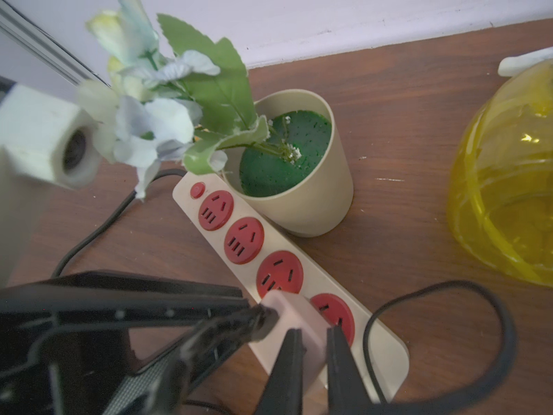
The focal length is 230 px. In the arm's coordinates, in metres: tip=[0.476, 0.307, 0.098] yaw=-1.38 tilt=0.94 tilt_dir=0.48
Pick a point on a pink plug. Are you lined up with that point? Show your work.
Pink plug: pixel (298, 313)
Spot straight below the gripper: (311, 340)
Offset right in the picture ≈ -0.008 m
Offset up in the picture ≈ 0.011 m
Picture right, in the arm's axes = (cos(yaw), sin(yaw)) = (cos(-1.38), sin(-1.38)) = (0.190, -0.982)
Picture up, in the arm's axes = (-sin(yaw), cos(yaw)) = (0.982, 0.190)
Move = offset right × picture right + offset up × picture up = -0.008 × (0.190, -0.982) + 0.011 × (0.982, 0.190) = (0.009, 0.010) m
New position = tip + move = (0.476, 0.307) + (0.009, 0.010) = (0.485, 0.317) m
Length of the move = √(0.009² + 0.010²) = 0.013 m
Lined up (within 0.02 m)? 0.013 < 0.02, so yes
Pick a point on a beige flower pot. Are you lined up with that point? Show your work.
Beige flower pot: pixel (298, 194)
Spot straight below the gripper: (311, 340)
Offset right in the picture ≈ -0.013 m
Offset up in the picture ≈ 0.076 m
Picture right, in the arm's axes = (cos(yaw), sin(yaw)) = (cos(-1.38), sin(-1.38)) = (0.190, -0.982)
Picture up, in the arm's axes = (-sin(yaw), cos(yaw)) = (0.982, 0.190)
Move = offset right × picture right + offset up × picture up = -0.013 × (0.190, -0.982) + 0.076 × (0.982, 0.190) = (0.072, 0.027) m
New position = tip + move = (0.476, 0.307) + (0.072, 0.027) = (0.548, 0.334) m
Length of the move = √(0.072² + 0.027²) = 0.077 m
Lined up (within 0.02 m)? 0.077 ≥ 0.02, so no
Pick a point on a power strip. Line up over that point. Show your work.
Power strip: pixel (243, 239)
Spot straight below the gripper: (311, 340)
Offset right in the picture ≈ -0.079 m
Offset up in the picture ≈ 0.065 m
Picture right, in the arm's axes = (cos(yaw), sin(yaw)) = (cos(-1.38), sin(-1.38)) = (0.190, -0.982)
Picture up, in the arm's axes = (-sin(yaw), cos(yaw)) = (0.982, 0.190)
Move = offset right × picture right + offset up × picture up = -0.079 × (0.190, -0.982) + 0.065 × (0.982, 0.190) = (0.049, 0.090) m
New position = tip + move = (0.476, 0.307) + (0.049, 0.090) = (0.525, 0.397) m
Length of the move = √(0.049² + 0.090²) = 0.102 m
Lined up before the move (within 0.02 m)? 0.102 ≥ 0.02, so no
